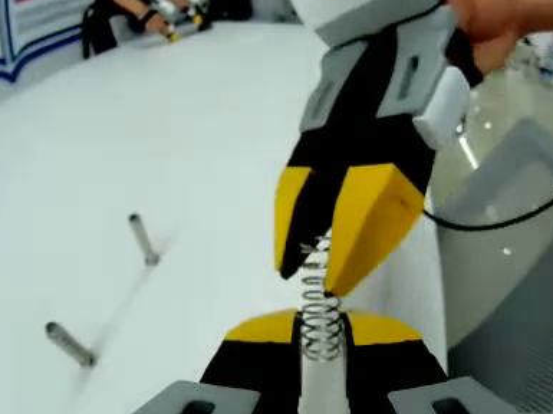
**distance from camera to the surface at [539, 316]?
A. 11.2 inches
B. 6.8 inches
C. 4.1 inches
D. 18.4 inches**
B

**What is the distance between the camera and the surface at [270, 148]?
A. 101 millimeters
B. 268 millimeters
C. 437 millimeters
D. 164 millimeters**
C

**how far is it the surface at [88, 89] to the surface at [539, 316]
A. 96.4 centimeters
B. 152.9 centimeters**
A

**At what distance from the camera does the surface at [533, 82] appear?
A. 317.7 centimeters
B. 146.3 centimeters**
A

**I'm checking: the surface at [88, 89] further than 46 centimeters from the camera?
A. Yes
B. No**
A

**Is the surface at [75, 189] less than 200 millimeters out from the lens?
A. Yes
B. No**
B

